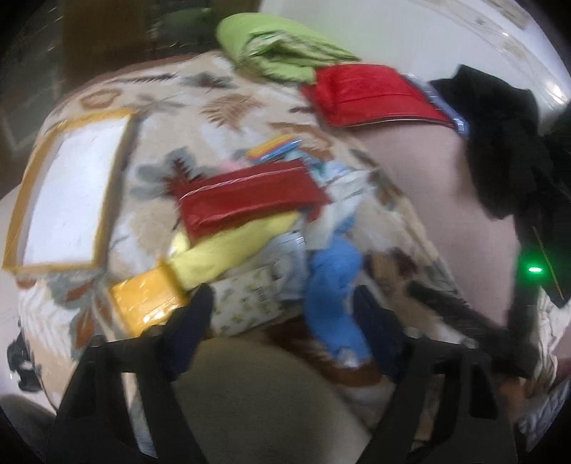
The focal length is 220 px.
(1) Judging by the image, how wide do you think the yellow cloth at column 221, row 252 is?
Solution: Approximately 3.4 centimeters
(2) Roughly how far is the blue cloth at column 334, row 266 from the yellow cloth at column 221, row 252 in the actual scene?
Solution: Approximately 12.0 centimeters
